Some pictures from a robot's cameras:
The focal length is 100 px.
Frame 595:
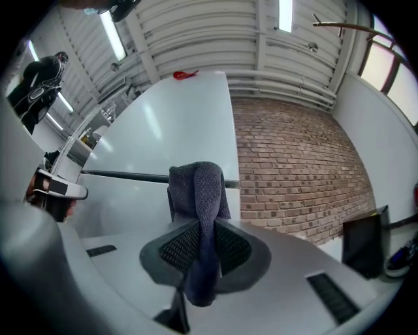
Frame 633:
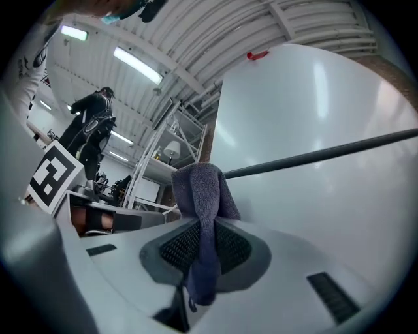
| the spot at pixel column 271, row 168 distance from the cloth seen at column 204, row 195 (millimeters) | 99 |
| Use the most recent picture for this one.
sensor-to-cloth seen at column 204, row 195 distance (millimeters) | 104 |
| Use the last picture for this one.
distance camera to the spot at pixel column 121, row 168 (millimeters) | 5149 |
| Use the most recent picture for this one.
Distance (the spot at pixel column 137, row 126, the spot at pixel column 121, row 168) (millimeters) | 4008 |
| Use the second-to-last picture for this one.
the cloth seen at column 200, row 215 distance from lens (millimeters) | 97 |
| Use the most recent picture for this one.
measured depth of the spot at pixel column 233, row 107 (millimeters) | 261 |
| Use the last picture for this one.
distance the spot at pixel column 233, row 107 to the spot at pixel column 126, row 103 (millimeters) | 3556 |
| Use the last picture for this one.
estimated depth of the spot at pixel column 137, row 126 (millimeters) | 2986 |
